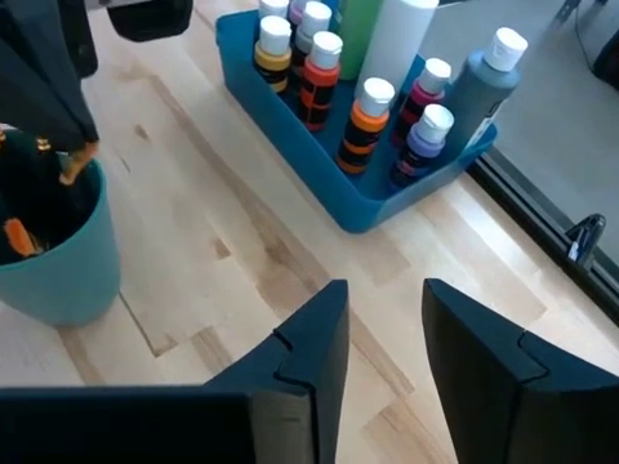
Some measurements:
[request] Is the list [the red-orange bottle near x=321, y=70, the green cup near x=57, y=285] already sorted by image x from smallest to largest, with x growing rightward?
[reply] no
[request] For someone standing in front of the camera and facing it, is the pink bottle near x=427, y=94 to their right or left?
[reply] left
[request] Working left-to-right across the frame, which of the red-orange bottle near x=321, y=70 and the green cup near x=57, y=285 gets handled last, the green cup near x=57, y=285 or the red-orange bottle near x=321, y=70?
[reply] the red-orange bottle
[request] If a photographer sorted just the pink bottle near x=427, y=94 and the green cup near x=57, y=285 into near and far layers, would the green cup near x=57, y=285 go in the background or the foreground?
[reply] the foreground
